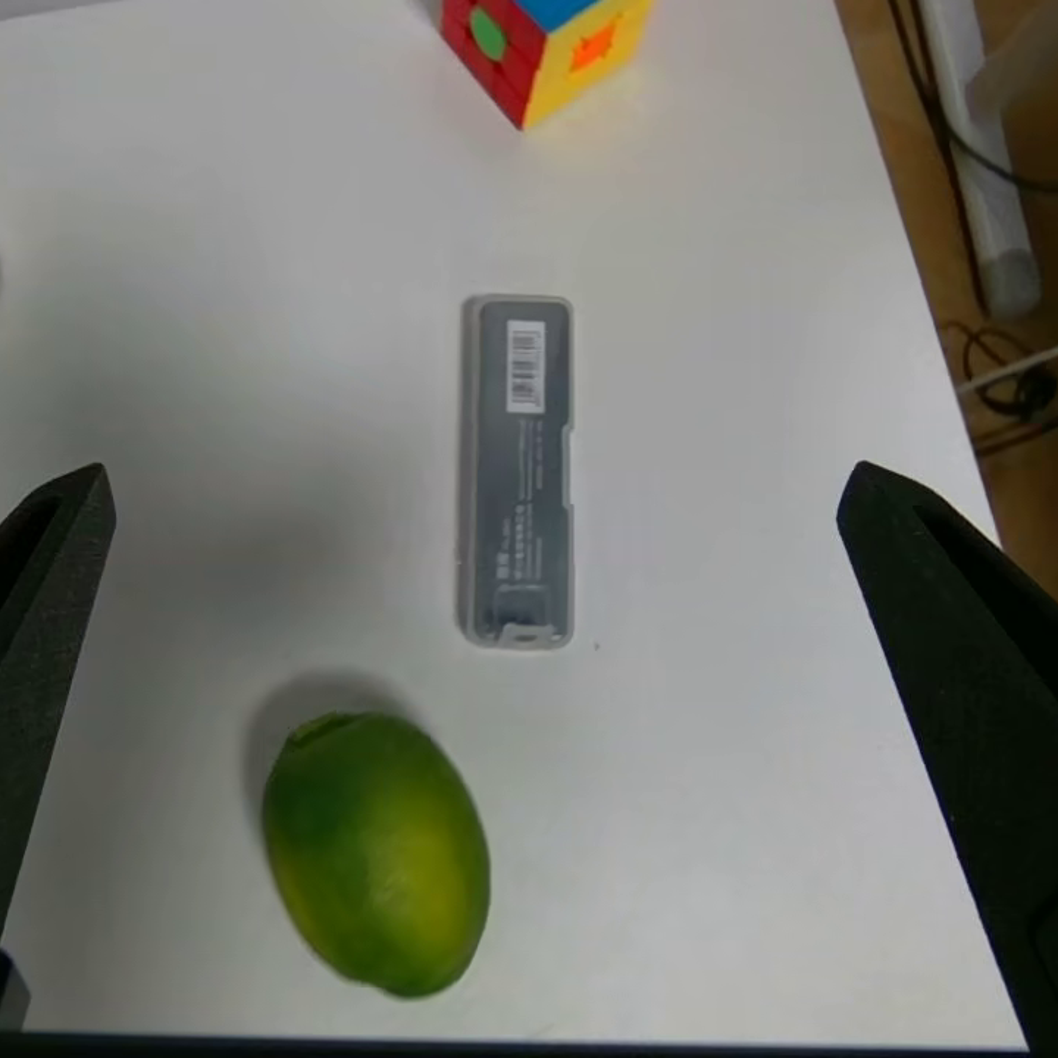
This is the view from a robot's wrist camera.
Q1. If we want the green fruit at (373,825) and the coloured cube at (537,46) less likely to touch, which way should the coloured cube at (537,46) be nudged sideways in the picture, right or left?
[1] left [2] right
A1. 2

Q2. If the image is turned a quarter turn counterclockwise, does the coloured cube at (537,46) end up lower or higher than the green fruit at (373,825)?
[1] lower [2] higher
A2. 2

